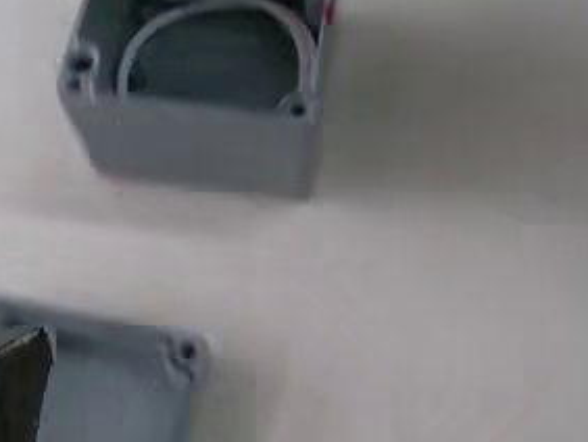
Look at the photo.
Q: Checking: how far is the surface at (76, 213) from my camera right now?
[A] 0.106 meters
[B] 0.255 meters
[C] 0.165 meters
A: [B]
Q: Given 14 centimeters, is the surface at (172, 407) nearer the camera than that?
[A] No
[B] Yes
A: [A]
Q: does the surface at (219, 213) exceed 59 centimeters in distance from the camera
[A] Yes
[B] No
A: [B]
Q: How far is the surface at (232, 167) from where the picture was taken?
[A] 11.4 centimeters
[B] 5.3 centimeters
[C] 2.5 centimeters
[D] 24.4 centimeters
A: [D]
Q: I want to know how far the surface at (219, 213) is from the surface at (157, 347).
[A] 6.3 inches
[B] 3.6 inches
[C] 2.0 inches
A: [C]
